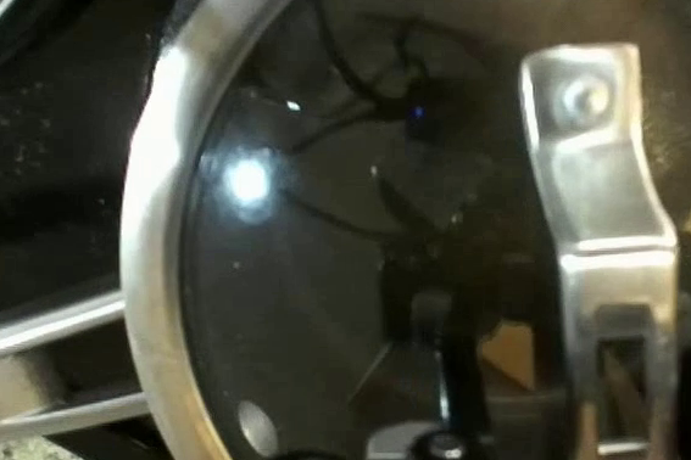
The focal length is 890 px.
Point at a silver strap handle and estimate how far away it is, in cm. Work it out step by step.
Position in the image: (601, 189)
Edge pixels: (559, 303), (677, 290)
Span in the image = sqrt((677 - 559)^2 + (303 - 290)^2) = 119 px
True span: about 1.9 cm
Depth = focal length * true span / span in the image = 890 * 1.9 / 119 = 14.2 cm
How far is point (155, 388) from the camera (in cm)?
18.4
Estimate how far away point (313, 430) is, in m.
0.202
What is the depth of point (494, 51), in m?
0.172
